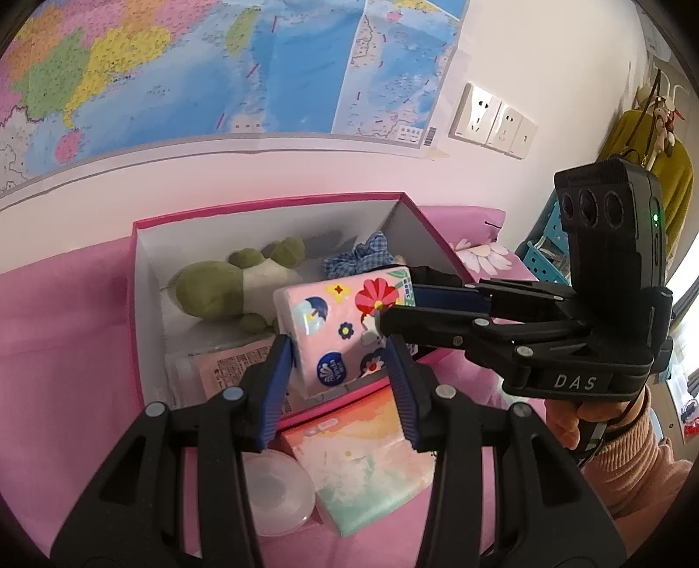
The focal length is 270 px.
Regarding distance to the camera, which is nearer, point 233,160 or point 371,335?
point 371,335

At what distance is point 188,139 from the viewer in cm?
19.3

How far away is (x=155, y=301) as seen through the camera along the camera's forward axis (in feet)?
0.661

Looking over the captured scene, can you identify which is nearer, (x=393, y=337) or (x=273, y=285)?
(x=393, y=337)

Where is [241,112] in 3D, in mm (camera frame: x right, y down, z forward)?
(-87, -147, 198)

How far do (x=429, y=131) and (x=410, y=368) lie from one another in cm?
32.0

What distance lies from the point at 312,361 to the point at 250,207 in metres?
0.163

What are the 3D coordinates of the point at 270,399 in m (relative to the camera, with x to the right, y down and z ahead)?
(-0.021, 0.038, 0.075)

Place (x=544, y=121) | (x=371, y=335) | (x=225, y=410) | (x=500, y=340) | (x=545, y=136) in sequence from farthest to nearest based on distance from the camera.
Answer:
(x=545, y=136) → (x=544, y=121) → (x=371, y=335) → (x=500, y=340) → (x=225, y=410)

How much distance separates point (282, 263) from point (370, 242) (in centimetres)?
10.0

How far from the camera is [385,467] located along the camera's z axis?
0.142m

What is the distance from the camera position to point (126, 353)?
7.58 inches

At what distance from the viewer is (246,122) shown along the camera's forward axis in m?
0.207

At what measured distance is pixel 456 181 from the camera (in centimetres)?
38.7

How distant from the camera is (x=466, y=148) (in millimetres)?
342

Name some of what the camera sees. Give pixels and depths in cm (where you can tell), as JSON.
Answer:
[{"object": "peach knitted sleeve", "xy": [620, 463]}, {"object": "flat pastel tissue packet", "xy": [366, 458], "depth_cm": 14.6}, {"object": "pink cloth", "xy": [65, 349]}]

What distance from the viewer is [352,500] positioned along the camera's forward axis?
12.4 cm

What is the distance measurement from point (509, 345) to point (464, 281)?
0.164 metres
